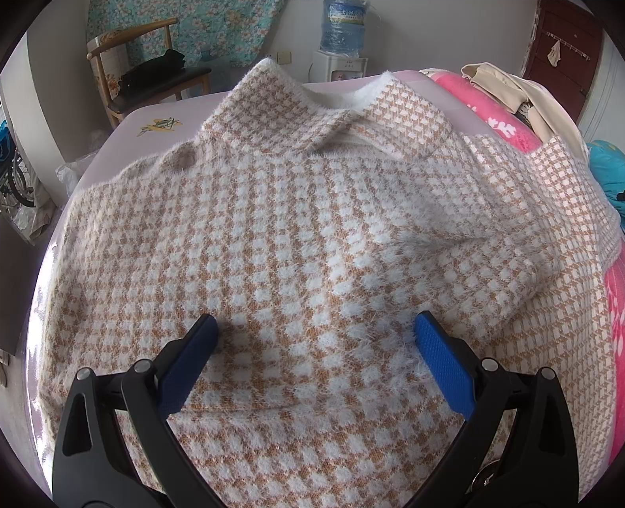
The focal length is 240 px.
Input: At what distance from the camera does the wooden chair appear? Answer in a sentence.
Output: Measured from the camera, the wooden chair is 62.5 cm away.
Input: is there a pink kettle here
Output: no
Input: Give a pixel on a fuzzy tan-and-white checked sweater, and its distance along the optical axis in cm.
Output: 298,243, 13.1 cm
Input: In this image, is the point at 441,274 over 6 cm away from the camera?
Output: yes
Input: In this picture, how far from the camera is the point at 398,191? Answer in a sentence.
Output: Seen from the camera, the point at 398,191 lies at a depth of 15.1 cm.
